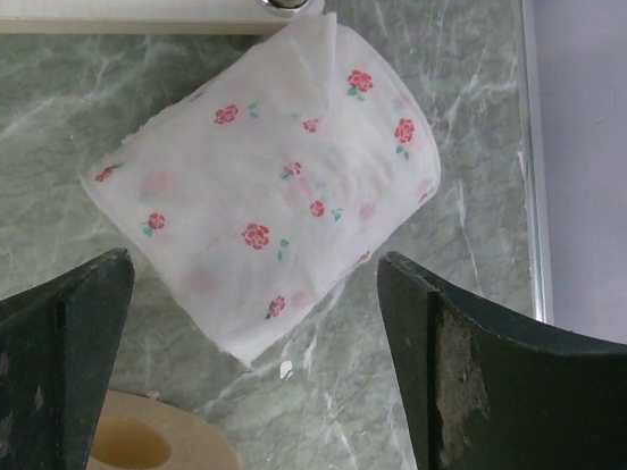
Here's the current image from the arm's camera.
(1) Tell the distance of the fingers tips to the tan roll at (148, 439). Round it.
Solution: Approx. 12cm
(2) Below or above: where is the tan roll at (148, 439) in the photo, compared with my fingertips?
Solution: Below
